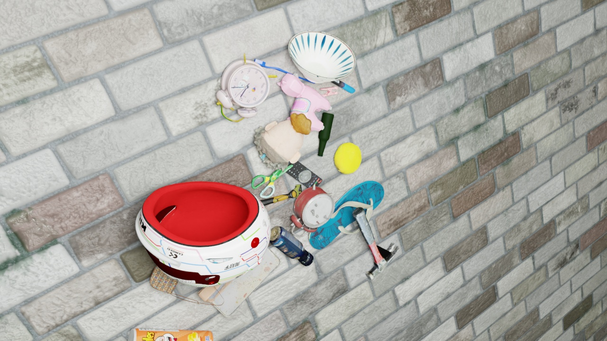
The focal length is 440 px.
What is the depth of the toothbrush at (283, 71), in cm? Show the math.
Edges: (254, 59), (314, 83)
True size parallel to the image plane ≈ 16.8 cm
Size in the image = √((314 - 254)² + (83 - 59)²) = 65 px
Depth = focal length × true size / size in the image = 440 × 16.8 / 65 = 113.7 cm
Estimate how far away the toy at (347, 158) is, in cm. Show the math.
Edges: (347, 142), (347, 174)
True size parallel to the image plane ≈ 9.4 cm
Size in the image = 174 - 142 = 32 px
Depth = focal length × true size / size in the image = 440 × 9.4 / 32 = 129.2 cm
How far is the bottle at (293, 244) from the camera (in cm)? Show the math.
Edges: (270, 230), (312, 262)
True size parallel to the image plane ≈ 15.0 cm
Size in the image = √((312 - 270)² + (262 - 230)²) = 53 px
Depth = focal length × true size / size in the image = 440 × 15.0 / 53 = 124.5 cm
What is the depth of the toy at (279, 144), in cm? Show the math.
Edges: (254, 144), (311, 123)
True size parallel to the image plane ≈ 15.5 cm
Size in the image = √((311 - 254)² + (144 - 123)²) = 61 px
Depth = focal length × true size / size in the image = 440 × 15.5 / 61 = 111.8 cm
